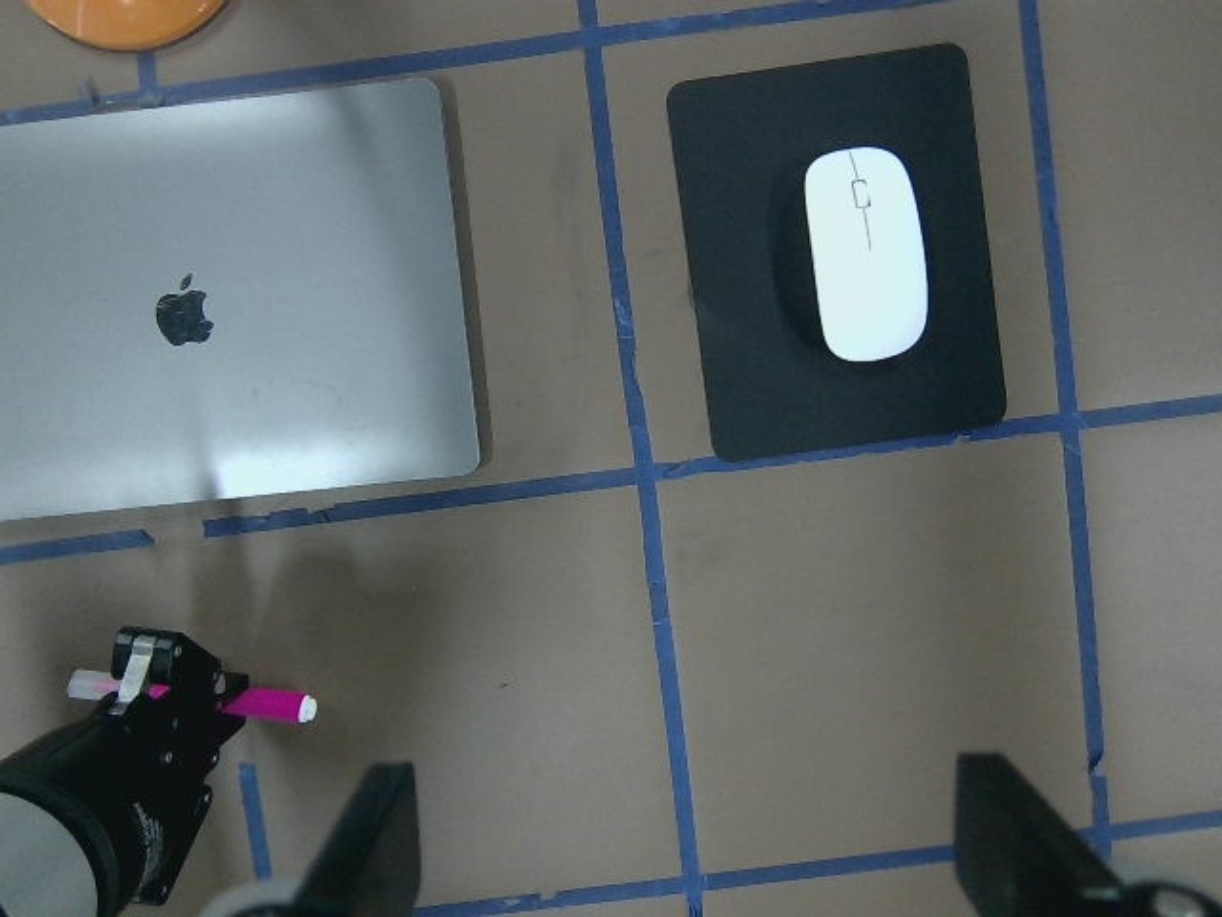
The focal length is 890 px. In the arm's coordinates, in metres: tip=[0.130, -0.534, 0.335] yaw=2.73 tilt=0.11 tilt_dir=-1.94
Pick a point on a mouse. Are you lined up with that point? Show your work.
Mouse: at (863, 220)
Going straight down, the gripper lands at: (642, 558)
Error right in the picture ≈ 0.119 m
Error up in the picture ≈ 0.177 m
Picture right, in the arm's axes = (cos(yaw), sin(yaw)) = (cos(2.73), sin(2.73)) = (-0.916, 0.400)
Picture up, in the arm's axes = (-sin(yaw), cos(yaw)) = (-0.400, -0.916)
Move = error right × picture right + error up × picture up = 0.119 × (-0.916, 0.400) + 0.177 × (-0.400, -0.916) = (-0.180, -0.115) m
Target = tip + move = (0.130, -0.534) + (-0.180, -0.115) = (-0.050, -0.649) m
Distance to move = √((-0.180)² + (-0.115)²) = 0.214 m
Lined up (within 0.02 m)? 0.214 ≥ 0.02, so no
